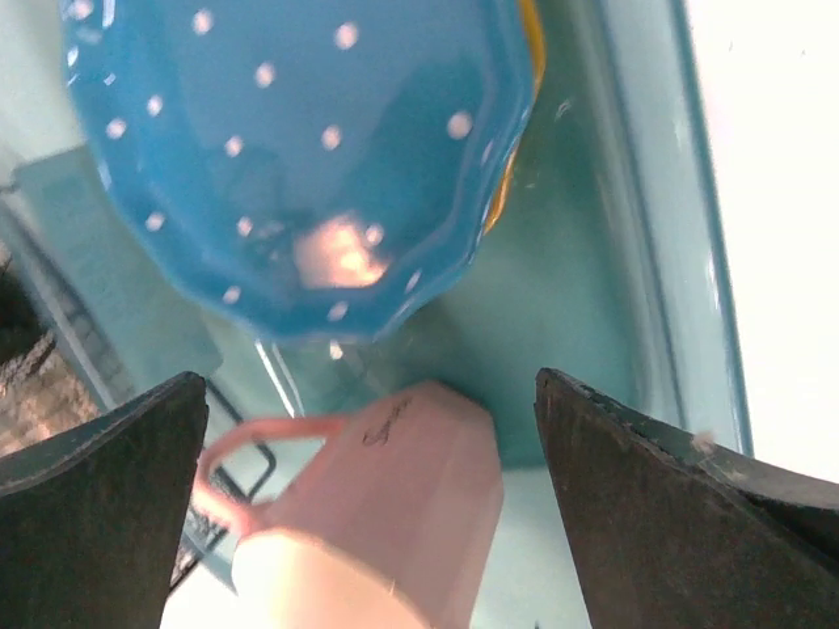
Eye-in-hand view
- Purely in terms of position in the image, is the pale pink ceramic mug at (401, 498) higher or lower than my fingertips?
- Lower.
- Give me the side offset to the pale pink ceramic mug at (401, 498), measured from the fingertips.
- Right: 0.011 m.
